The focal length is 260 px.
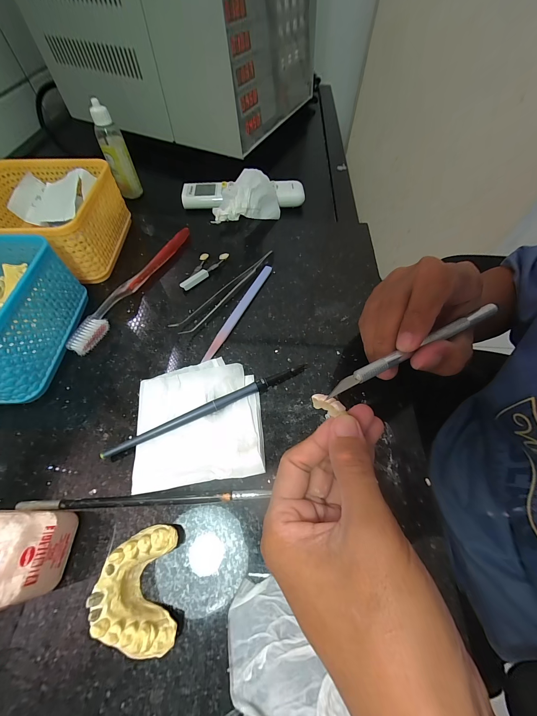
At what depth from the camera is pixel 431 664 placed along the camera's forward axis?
8.2 cm

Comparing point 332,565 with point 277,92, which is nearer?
point 332,565

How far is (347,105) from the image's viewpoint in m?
0.804

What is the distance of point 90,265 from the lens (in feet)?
0.853

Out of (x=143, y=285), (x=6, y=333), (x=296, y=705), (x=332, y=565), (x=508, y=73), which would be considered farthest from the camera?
(x=508, y=73)

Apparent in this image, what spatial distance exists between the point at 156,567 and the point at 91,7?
0.617 meters

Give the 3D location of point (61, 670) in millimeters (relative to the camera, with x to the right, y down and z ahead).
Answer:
(-108, 163, 135)

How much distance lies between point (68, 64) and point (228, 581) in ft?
2.275

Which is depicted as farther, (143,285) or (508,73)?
(508,73)

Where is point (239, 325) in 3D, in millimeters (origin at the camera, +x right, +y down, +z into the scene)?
(-28, -31, 252)

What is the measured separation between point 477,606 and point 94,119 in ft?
2.453

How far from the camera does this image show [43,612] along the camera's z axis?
5.78 inches

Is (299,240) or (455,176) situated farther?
(455,176)

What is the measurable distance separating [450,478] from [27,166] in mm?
632

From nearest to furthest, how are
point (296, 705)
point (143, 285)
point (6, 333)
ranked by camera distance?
1. point (296, 705)
2. point (6, 333)
3. point (143, 285)

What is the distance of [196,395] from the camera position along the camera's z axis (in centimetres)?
21.0

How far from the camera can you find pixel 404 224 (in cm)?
113.1

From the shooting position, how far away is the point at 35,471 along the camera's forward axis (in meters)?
0.184

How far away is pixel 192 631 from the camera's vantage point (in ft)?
0.473

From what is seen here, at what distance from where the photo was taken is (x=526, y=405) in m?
0.240

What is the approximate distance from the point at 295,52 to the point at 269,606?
2.480 ft

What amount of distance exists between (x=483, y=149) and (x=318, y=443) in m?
1.452

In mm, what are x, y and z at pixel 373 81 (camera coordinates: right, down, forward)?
(334, -878, 822)
